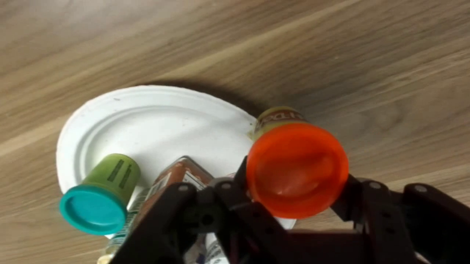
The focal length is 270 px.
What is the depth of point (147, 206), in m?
0.204
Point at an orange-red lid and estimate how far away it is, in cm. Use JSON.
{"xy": [297, 168], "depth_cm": 14.3}
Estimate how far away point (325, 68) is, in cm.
18.9
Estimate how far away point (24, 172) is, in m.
0.277
